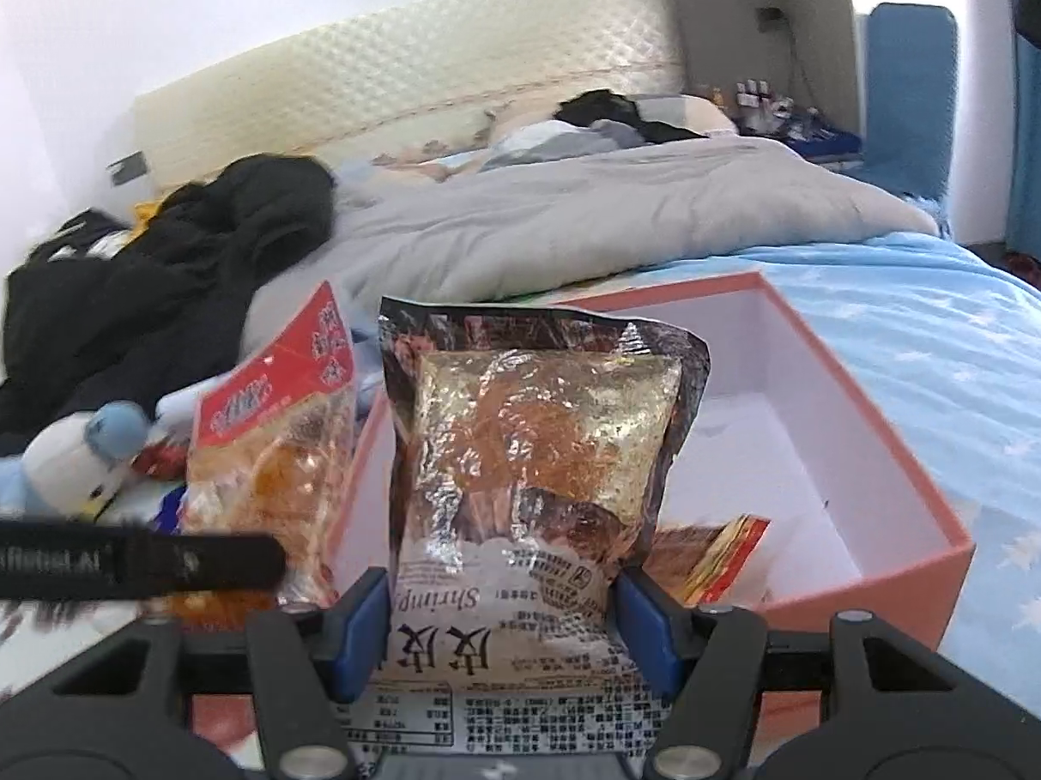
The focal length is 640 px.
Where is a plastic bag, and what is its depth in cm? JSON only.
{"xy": [541, 426], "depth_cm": 14.0}
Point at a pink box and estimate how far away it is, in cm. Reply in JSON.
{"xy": [789, 444], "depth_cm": 47.4}
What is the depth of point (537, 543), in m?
0.124
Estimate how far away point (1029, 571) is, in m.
0.302
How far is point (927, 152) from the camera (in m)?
1.285
